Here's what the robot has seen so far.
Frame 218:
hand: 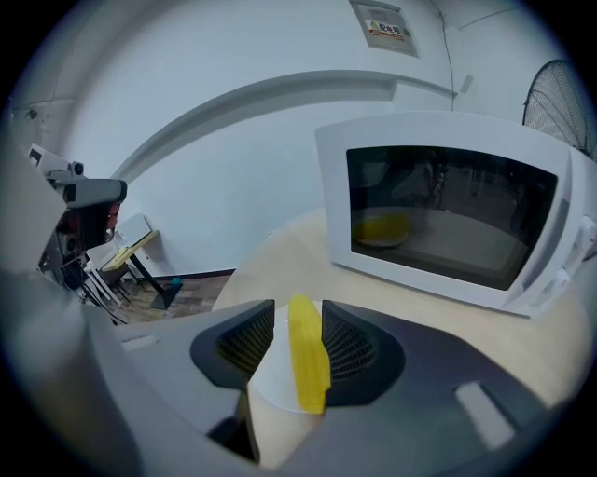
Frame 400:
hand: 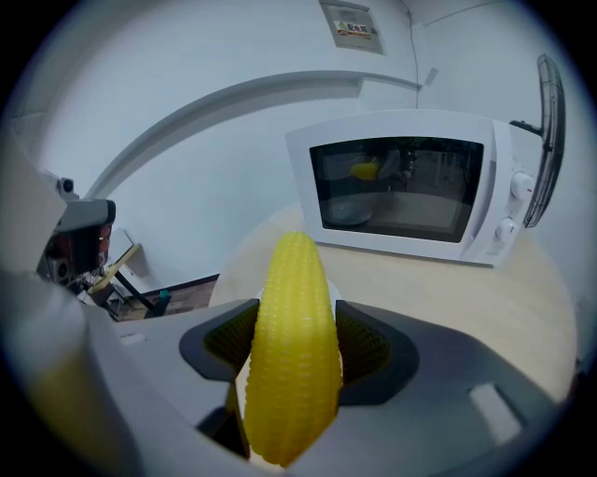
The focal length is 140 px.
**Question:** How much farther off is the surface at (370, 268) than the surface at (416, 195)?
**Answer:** 7.3 cm.

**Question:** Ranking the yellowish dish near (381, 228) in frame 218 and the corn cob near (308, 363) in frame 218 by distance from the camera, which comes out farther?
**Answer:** The yellowish dish.

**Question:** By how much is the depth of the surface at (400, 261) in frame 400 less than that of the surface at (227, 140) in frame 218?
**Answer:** 59.9 cm.

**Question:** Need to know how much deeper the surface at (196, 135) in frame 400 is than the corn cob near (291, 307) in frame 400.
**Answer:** 69.0 cm.

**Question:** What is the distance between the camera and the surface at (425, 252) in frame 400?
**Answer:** 21.2 cm.

